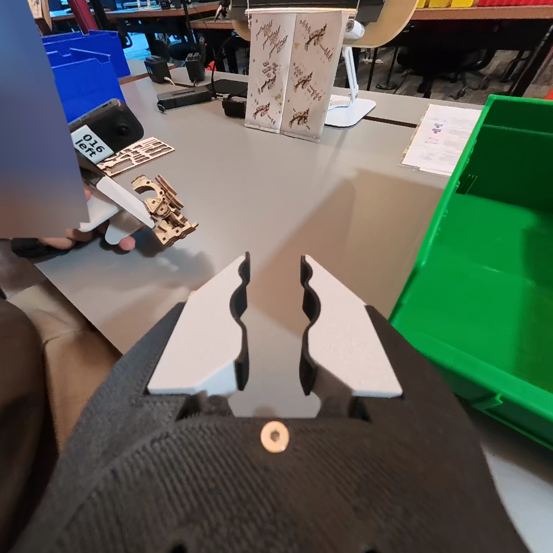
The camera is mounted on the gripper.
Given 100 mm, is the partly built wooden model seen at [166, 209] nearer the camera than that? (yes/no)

No.

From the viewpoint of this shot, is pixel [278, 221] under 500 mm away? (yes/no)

Yes.

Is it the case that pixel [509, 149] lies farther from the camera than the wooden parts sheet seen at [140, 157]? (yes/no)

No.

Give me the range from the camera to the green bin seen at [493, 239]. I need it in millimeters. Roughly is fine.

Approx. 254 mm.

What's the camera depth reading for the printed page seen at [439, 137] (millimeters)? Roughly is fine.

Approx. 412 mm.

